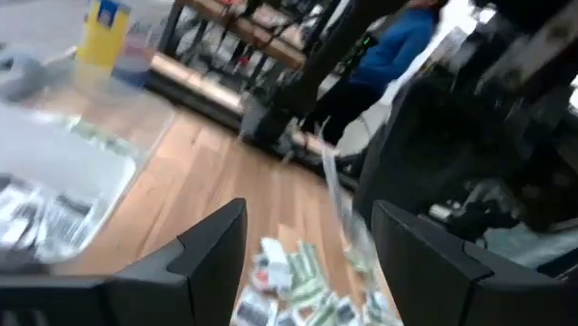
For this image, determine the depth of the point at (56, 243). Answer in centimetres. 28.6 cm
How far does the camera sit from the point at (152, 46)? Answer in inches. 19.1 in
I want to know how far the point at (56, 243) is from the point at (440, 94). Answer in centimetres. 33.8 cm
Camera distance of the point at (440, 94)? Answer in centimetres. 13.8 cm
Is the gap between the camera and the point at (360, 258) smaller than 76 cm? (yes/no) yes
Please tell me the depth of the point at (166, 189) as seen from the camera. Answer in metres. 0.435 m
